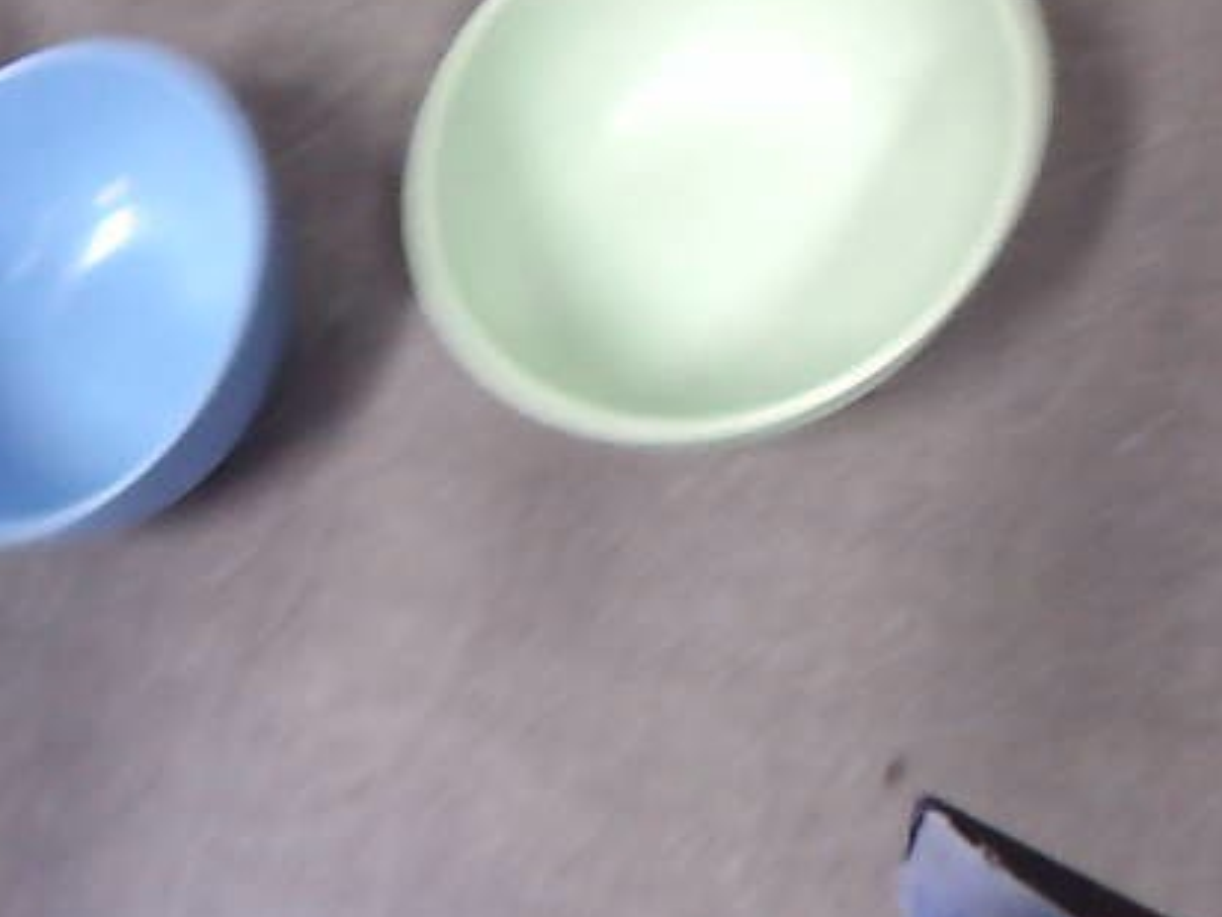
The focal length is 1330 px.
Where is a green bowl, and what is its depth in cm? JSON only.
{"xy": [731, 137], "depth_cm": 34.7}
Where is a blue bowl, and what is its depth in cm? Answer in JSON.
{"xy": [51, 316], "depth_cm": 40.8}
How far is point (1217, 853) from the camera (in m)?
0.276
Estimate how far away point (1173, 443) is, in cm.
29.7
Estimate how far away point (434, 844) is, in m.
0.334
